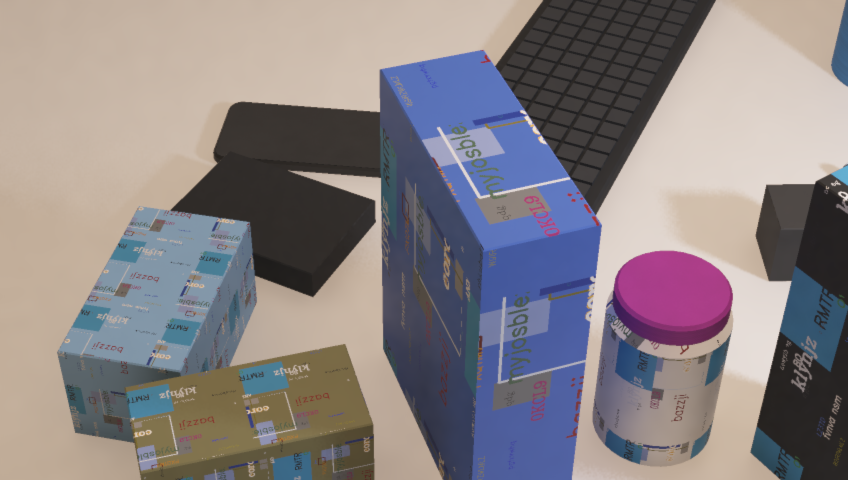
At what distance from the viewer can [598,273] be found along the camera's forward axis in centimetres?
98.4

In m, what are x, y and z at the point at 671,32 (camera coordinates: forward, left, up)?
(1.178, -0.202, 0.169)

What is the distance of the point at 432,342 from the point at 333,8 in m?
0.508

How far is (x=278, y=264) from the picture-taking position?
3.144 ft

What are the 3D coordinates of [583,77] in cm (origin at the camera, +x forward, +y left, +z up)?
(112.9, -12.4, 12.7)

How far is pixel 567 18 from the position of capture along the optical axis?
3.912 feet

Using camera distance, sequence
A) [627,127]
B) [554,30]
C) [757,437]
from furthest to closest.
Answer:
[554,30] → [627,127] → [757,437]

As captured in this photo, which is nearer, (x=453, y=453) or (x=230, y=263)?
(x=453, y=453)

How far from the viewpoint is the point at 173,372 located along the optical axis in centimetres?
81.6

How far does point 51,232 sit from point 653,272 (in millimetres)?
437

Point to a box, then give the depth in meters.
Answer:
(284, 219), 0.990 meters

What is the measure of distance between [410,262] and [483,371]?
10.5 cm

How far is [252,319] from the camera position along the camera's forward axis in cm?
94.7

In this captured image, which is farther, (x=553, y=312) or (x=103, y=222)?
(x=103, y=222)

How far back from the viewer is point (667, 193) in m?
1.049

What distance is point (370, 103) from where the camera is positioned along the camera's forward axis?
3.704 feet

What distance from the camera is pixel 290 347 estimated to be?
3.044 ft

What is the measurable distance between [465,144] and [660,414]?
20.4cm
